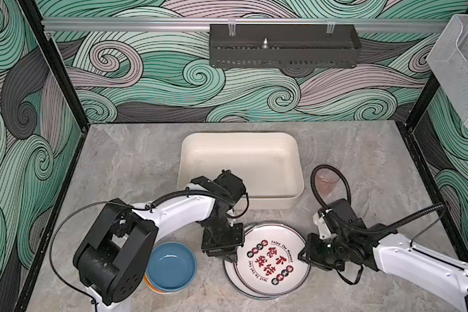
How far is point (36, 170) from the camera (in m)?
0.995
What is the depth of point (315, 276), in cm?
88.9
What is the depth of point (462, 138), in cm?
102.8
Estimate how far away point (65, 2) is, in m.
0.952
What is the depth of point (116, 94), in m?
1.193
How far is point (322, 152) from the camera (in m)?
1.177
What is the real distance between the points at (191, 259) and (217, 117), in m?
0.599
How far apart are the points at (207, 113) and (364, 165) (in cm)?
57.6
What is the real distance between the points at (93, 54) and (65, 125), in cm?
27.7
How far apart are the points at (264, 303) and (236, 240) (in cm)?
18.5
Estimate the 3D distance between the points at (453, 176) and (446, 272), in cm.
68.3
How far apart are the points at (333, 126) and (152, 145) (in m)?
0.650
